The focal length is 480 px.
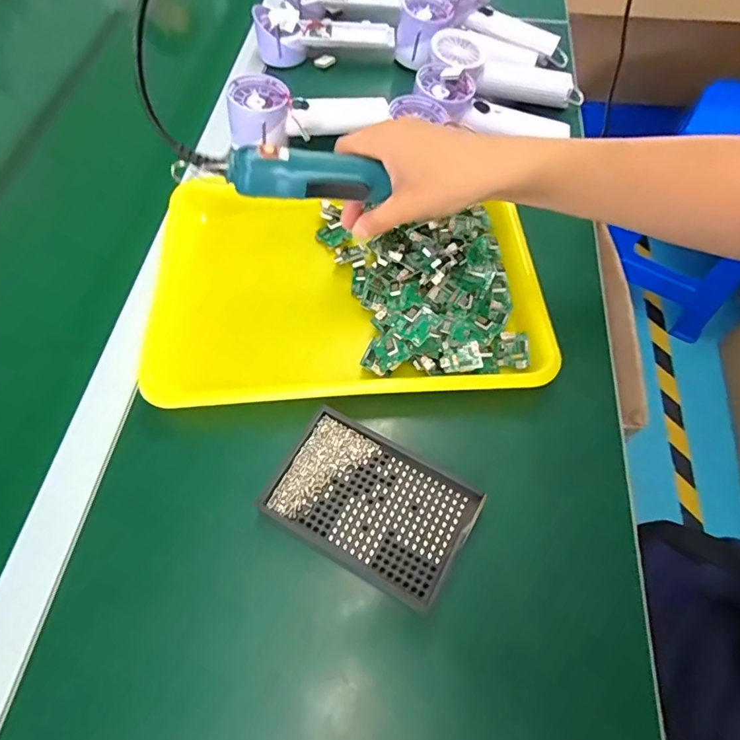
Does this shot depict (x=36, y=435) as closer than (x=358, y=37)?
No

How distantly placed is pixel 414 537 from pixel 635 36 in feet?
4.065

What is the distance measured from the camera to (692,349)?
1219 mm

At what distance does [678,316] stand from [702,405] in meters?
0.233

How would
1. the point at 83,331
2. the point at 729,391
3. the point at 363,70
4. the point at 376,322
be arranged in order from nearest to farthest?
1. the point at 376,322
2. the point at 363,70
3. the point at 83,331
4. the point at 729,391

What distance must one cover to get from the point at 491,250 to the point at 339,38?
1.210 feet

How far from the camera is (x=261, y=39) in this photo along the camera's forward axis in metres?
0.586

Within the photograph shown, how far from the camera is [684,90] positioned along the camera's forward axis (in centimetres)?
119.9

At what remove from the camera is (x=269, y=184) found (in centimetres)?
34.5

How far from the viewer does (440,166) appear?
34.8 centimetres

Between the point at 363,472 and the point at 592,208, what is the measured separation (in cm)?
26.0

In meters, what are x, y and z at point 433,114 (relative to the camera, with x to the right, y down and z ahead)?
(0.064, -0.261, 0.487)

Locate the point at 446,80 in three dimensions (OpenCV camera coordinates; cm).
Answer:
(8.2, -30.7, 50.6)

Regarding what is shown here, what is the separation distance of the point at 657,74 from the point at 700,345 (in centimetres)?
67.1

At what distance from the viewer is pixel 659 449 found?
1.123m

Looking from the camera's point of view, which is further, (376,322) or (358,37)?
(358,37)

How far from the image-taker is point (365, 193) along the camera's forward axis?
1.200 feet

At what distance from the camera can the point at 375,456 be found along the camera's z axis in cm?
35.9

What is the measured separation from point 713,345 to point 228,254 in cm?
125.6

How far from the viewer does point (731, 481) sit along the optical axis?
1.072 meters

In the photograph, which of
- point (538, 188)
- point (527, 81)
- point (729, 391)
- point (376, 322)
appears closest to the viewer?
point (538, 188)

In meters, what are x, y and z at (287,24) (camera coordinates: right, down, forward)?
(-0.101, -0.418, 0.576)

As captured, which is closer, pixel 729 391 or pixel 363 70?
pixel 363 70
